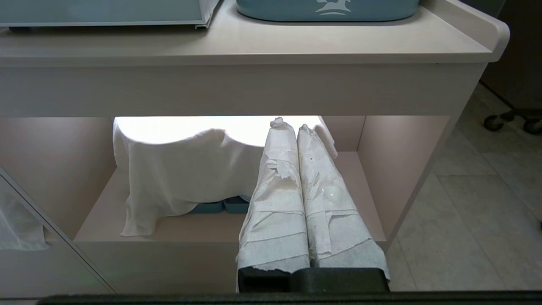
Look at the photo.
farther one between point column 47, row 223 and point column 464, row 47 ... point column 47, row 223
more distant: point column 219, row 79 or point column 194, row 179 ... point column 194, row 179
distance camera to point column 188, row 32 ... 0.420 meters
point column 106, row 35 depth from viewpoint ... 0.411 meters
